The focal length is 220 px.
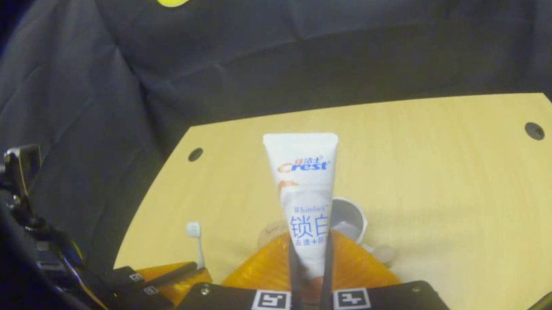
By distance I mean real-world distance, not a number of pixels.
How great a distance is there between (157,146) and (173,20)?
1.886 feet

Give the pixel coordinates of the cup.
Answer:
[350,219]

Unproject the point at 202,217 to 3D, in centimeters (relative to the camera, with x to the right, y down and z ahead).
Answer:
(-15.3, 14.3, 42.1)

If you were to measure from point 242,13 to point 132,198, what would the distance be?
1.027m

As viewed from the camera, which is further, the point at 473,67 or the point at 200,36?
the point at 200,36

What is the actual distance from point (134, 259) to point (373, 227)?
0.597 metres

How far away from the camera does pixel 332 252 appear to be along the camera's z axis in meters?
0.106

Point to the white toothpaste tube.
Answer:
[302,188]

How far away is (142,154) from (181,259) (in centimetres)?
68.8

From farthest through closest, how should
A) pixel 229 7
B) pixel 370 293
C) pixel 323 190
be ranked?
pixel 229 7 → pixel 323 190 → pixel 370 293

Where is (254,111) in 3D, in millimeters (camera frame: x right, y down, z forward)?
(-77, -174, 760)

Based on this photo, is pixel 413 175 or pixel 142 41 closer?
pixel 413 175

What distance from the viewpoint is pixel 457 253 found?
197 mm

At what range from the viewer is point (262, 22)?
48.9cm

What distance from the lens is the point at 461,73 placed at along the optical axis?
1.163ft

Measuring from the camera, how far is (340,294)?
0.207ft

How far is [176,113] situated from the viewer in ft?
2.737

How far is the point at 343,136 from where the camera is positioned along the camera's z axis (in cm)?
45.7

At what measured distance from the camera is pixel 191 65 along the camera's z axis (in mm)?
701

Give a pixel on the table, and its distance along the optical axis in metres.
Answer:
(451, 175), 0.284 metres
